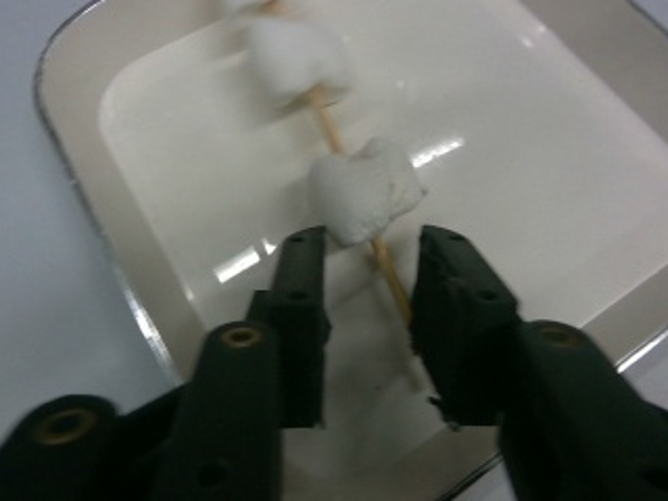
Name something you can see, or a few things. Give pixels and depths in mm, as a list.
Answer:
- wooden skewer [391,284]: 111 mm

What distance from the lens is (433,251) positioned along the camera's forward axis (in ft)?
0.29

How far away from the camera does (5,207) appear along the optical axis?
12.3cm

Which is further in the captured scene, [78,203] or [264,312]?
[78,203]

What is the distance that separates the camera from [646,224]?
4.75 inches

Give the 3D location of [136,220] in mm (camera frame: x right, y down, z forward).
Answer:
(-51, -8, 115)

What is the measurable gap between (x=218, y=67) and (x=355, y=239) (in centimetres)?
8.2

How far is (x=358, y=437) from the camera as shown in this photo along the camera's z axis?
0.10m

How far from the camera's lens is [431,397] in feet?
0.34

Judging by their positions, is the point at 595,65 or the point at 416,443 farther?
the point at 595,65

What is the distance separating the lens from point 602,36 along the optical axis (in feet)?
0.43

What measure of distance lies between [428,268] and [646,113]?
0.09 meters

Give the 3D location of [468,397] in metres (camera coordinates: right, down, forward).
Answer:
(0.022, 0.024, 0.073)

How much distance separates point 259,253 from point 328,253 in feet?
0.06

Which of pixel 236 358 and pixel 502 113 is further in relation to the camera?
pixel 502 113

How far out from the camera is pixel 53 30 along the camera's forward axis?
5.69 inches

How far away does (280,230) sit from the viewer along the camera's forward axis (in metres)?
0.12
